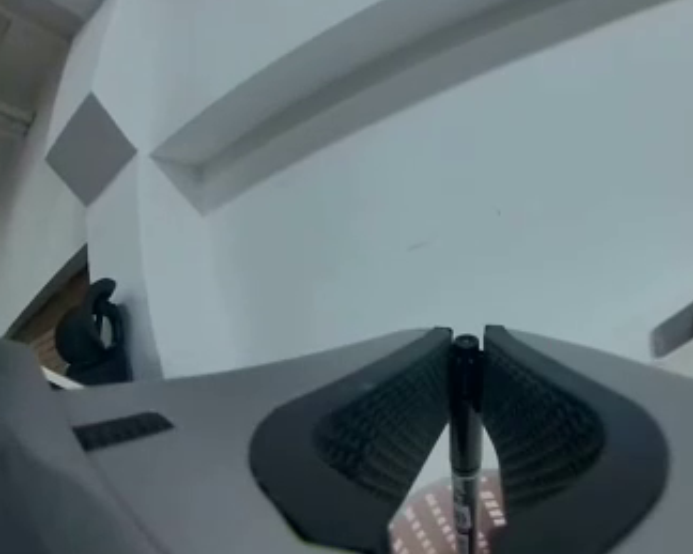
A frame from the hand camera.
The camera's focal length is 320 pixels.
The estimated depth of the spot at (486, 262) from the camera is 57.5 centimeters.
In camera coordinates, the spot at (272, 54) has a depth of 61.7 centimeters.
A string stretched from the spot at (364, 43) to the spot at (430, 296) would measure 56.2 centimeters.
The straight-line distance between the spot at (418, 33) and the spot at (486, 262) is 53.2 centimeters.
